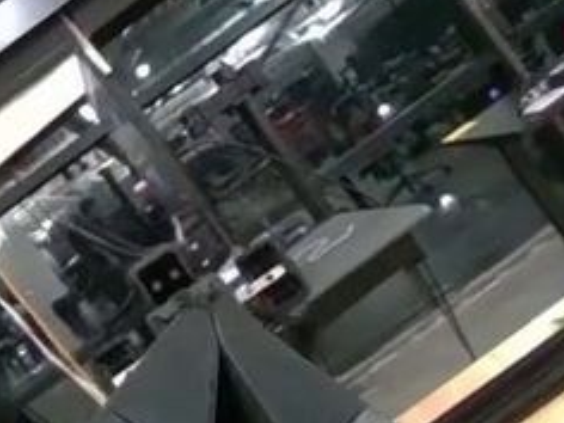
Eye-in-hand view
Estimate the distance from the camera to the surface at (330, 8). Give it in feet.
The distance from the camera to the surface at (330, 8) is 12.7 ft.
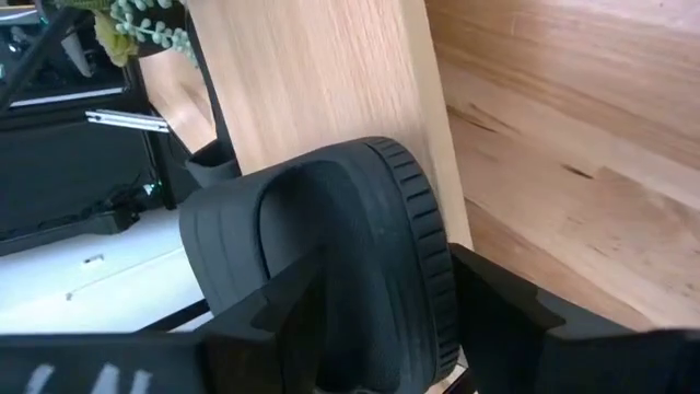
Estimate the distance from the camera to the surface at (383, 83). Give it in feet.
The distance from the camera to the surface at (383, 83) is 0.4 ft.
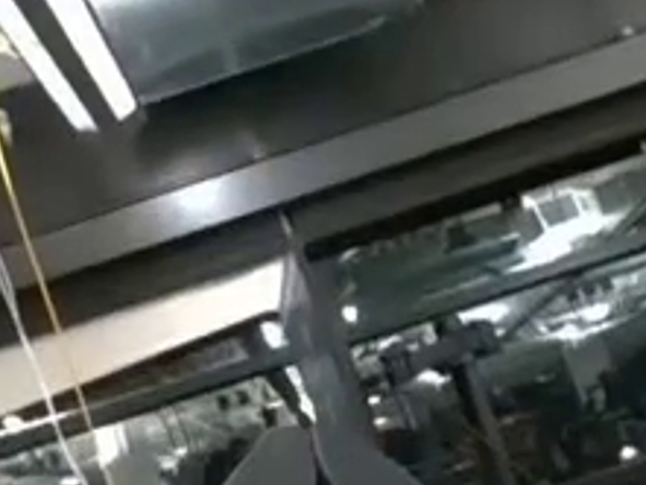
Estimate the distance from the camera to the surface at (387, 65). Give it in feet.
The distance from the camera to the surface at (387, 65) is 12.7 ft.
